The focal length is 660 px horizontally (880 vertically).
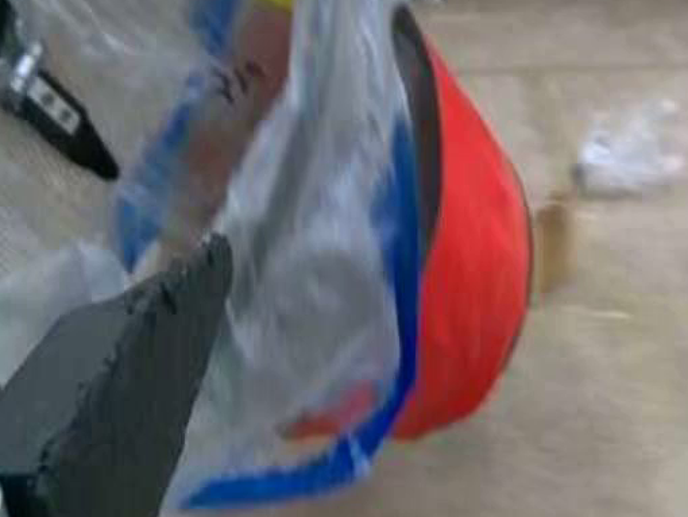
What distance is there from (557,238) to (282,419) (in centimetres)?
42.5

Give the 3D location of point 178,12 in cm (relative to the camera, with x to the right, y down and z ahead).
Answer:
(-8.6, -9.9, 37.1)

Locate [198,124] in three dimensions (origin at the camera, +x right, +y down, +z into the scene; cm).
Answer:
(-8.0, -5.7, 39.3)

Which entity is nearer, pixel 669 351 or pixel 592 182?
pixel 669 351

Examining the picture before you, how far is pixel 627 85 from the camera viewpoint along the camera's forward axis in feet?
3.41

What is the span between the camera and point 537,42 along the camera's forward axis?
4.137 ft

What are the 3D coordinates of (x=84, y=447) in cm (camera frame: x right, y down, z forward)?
(-3.0, 1.7, 8.3)

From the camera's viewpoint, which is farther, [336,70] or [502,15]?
[502,15]

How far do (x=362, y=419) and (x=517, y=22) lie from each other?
1239mm

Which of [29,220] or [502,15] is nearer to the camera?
[29,220]

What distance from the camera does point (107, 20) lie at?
1.192 feet

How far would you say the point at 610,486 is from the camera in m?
0.44

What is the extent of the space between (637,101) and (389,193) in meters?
0.88

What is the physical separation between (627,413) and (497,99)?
24.20 inches

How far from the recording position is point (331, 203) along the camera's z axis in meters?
0.23

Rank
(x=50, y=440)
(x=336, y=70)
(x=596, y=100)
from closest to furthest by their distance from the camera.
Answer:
(x=50, y=440) → (x=336, y=70) → (x=596, y=100)

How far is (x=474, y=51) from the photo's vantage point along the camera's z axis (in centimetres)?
124.7

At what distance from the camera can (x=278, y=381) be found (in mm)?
244

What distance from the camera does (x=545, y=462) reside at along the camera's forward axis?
470 millimetres

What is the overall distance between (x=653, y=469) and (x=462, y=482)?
13.8 centimetres

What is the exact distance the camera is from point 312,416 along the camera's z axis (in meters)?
0.26

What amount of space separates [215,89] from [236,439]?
186 millimetres

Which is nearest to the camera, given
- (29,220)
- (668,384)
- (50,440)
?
(50,440)
